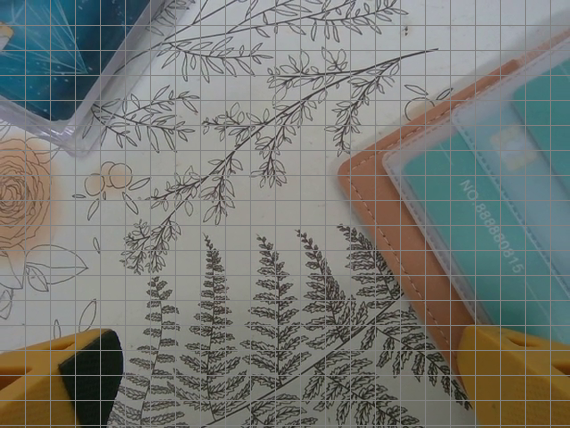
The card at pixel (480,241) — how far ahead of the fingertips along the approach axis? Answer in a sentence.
For the fingertips to be even with the card at pixel (480,241), the arm must advance 1.1 cm.
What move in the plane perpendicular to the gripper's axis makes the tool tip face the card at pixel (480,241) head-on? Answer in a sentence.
Getting the TCP in line with the card at pixel (480,241) takes 5.0 cm to the right and 2.6 cm up.
